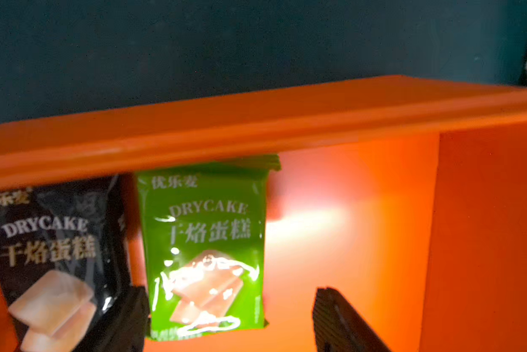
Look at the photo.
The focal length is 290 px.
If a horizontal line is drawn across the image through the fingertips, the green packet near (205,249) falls above it.
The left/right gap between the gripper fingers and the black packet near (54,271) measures 6 centimeters left.
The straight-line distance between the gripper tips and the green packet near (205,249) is 2 centimeters.
